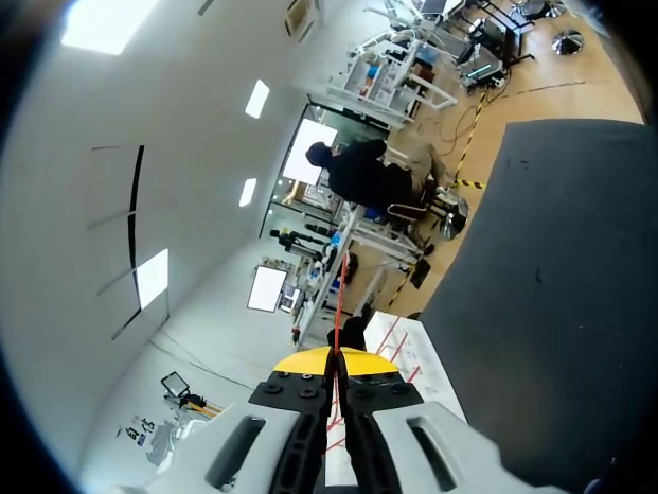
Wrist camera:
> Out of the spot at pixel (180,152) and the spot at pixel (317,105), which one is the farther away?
the spot at pixel (317,105)
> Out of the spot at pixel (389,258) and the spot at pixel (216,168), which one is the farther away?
the spot at pixel (216,168)
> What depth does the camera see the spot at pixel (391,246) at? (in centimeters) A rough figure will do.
203 cm
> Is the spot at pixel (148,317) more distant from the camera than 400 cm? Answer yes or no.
no
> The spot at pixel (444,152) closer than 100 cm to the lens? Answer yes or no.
no
